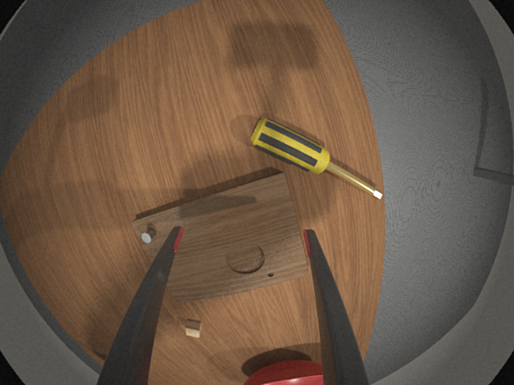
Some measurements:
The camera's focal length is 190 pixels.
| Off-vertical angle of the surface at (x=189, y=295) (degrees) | 90° |
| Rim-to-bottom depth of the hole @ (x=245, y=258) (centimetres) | 0.3 cm |
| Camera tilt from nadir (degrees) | 13° |
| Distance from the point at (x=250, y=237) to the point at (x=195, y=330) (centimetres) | 14.8 cm |
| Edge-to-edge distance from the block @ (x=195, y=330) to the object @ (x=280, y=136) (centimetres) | 21.5 cm |
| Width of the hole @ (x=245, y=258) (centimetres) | 3.5 cm |
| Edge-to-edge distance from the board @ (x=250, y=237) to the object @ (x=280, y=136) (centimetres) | 0.8 cm |
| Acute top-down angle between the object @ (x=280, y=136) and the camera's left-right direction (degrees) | 24° |
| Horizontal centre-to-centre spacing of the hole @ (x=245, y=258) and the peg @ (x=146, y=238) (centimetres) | 8.8 cm |
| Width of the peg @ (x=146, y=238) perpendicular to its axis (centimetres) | 1.0 cm |
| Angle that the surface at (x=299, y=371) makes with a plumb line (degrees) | 22° |
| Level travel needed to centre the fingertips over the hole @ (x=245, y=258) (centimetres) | 4.3 cm |
